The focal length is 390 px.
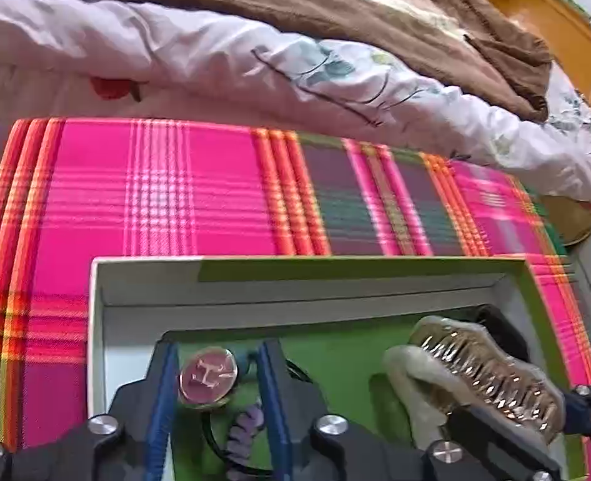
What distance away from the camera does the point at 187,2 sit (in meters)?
0.41

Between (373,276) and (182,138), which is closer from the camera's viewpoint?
(373,276)

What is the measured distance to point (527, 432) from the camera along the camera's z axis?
120mm

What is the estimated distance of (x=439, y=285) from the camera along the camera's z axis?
19.7cm

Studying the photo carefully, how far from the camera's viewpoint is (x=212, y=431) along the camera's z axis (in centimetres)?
12.7

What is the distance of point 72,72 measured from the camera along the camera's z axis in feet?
1.20

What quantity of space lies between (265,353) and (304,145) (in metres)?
0.16

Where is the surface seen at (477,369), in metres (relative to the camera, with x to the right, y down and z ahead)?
(0.075, 0.049, 0.135)

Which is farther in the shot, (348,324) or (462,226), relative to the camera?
(462,226)

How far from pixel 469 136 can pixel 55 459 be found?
63.3cm

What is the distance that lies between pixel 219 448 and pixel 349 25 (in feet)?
2.00

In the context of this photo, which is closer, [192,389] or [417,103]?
[192,389]

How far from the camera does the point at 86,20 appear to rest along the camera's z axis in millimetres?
337

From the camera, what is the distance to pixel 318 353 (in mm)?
163

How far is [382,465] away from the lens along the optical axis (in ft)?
0.22

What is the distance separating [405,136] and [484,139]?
0.568 ft

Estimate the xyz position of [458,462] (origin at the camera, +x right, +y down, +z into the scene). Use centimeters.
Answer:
(3.8, 4.7, 6.9)
